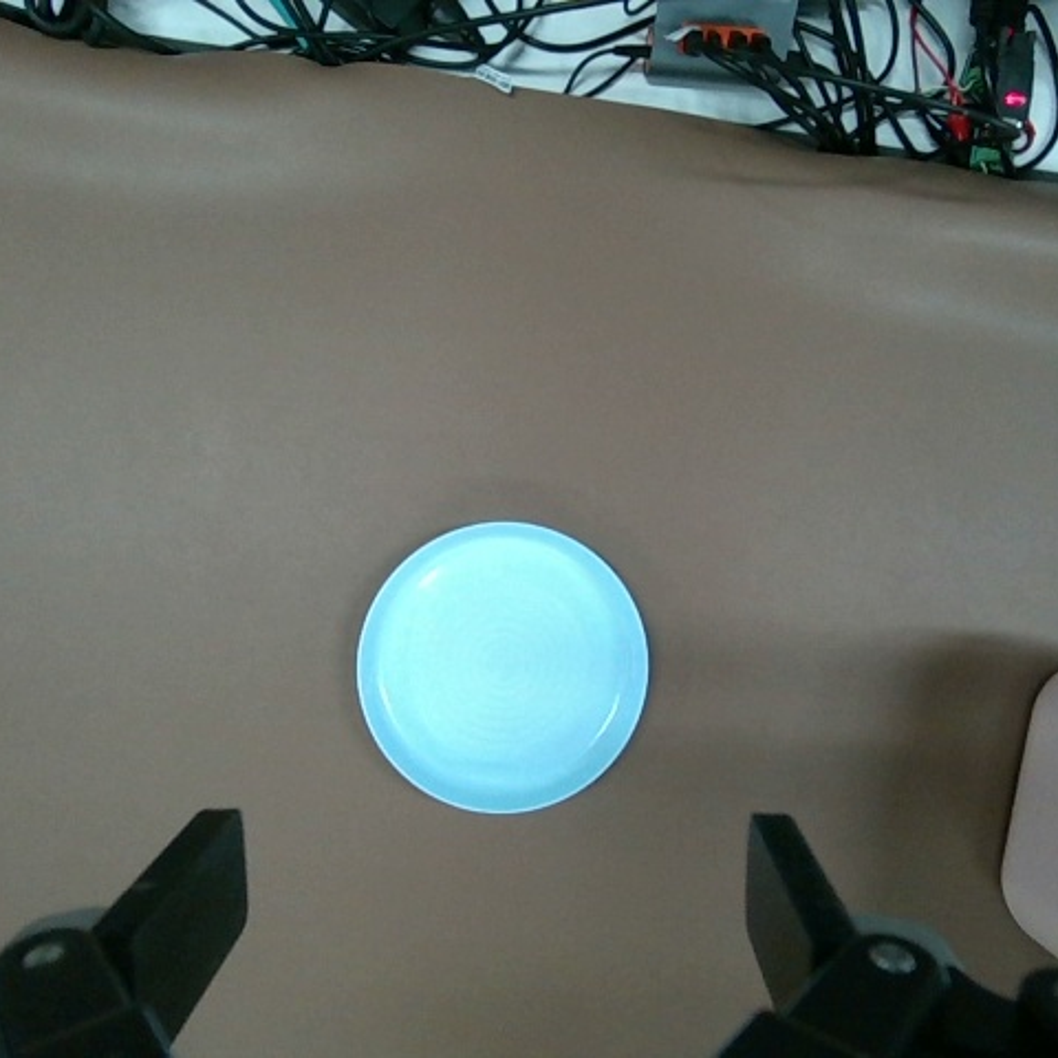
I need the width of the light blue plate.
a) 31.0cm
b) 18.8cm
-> b
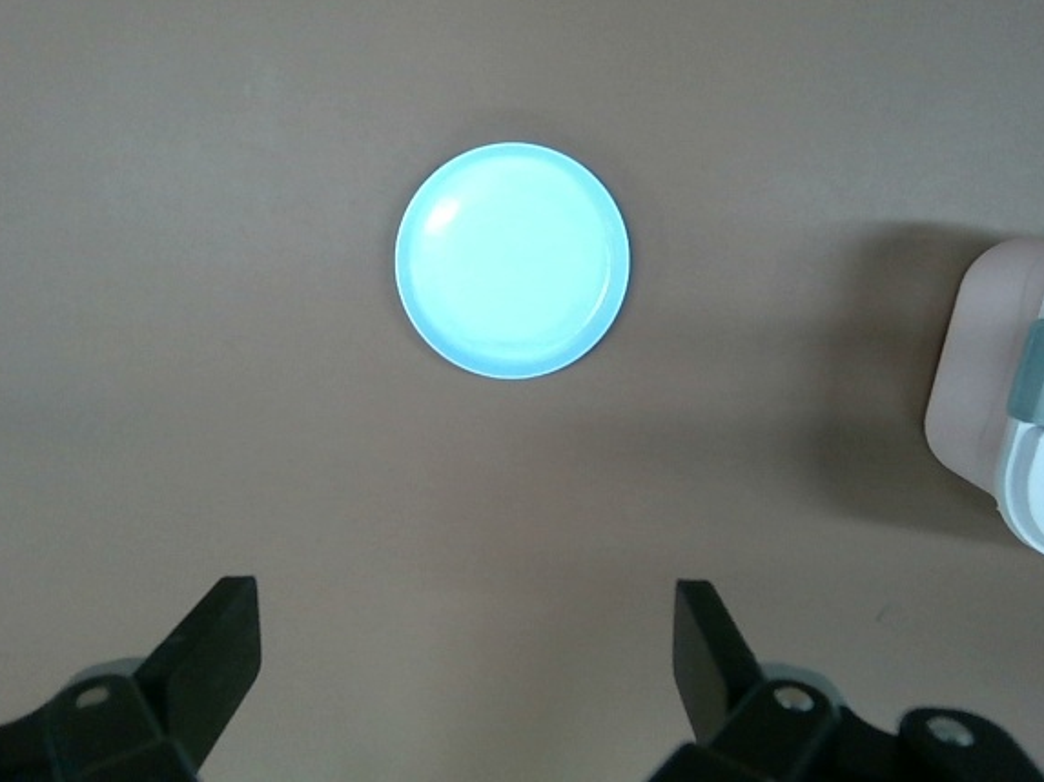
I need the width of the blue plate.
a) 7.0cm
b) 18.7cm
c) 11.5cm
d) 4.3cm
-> b
